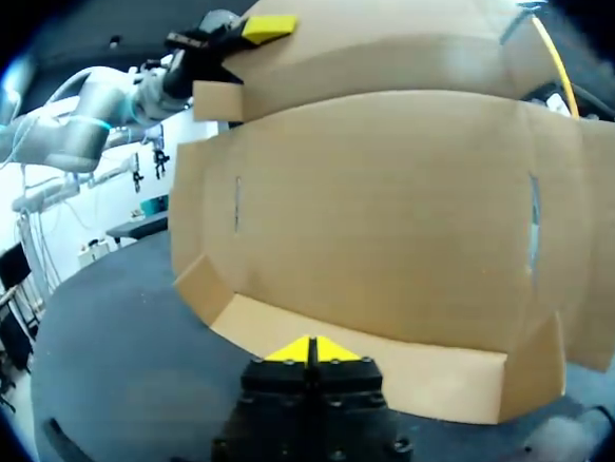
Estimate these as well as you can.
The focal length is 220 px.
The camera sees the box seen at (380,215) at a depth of 0.107 m.
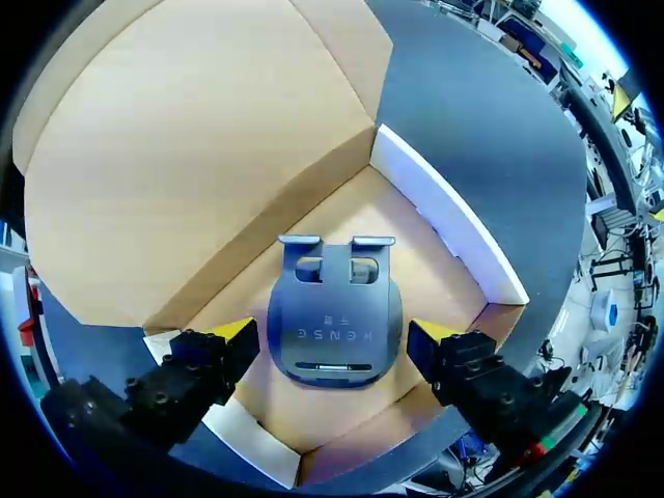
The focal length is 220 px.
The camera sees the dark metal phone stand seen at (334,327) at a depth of 0.107 m.
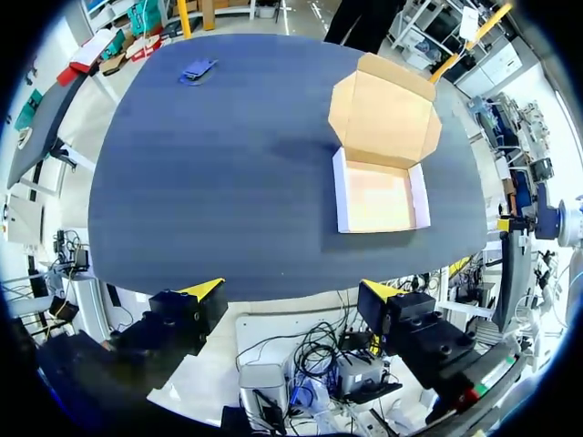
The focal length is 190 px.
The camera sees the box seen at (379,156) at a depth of 0.332 m.
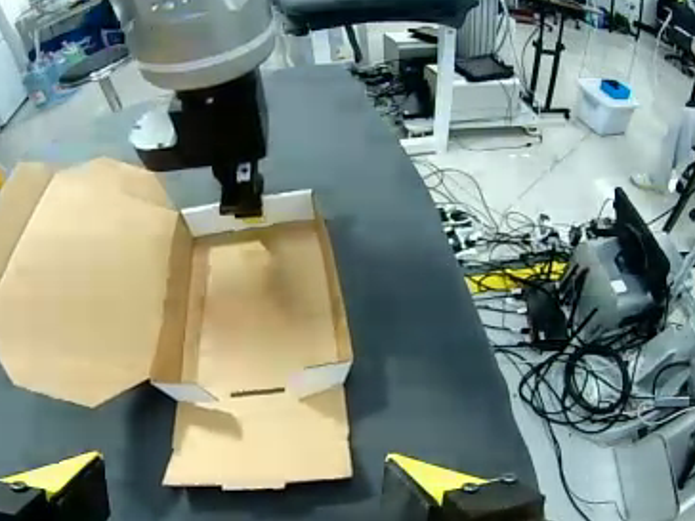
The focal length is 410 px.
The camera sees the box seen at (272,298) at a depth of 0.358 m.
